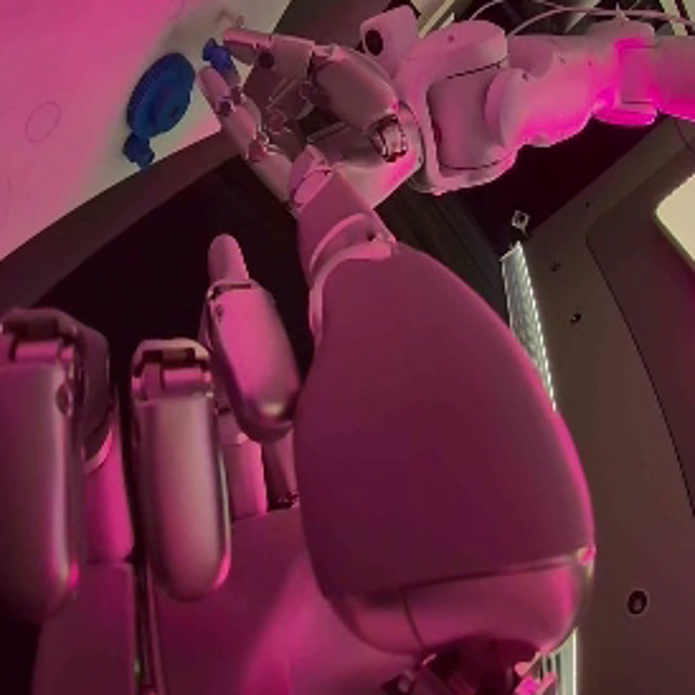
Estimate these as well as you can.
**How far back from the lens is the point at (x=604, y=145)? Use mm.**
Approximately 2301 mm

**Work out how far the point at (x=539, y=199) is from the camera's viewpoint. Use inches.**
Approximately 104 in

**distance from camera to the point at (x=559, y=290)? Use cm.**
Approximately 221 cm

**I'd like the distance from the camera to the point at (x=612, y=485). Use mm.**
Approximately 1324 mm

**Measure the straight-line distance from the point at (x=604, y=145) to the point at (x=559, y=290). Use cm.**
Approximately 128 cm

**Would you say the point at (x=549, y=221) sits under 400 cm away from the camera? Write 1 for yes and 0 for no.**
1

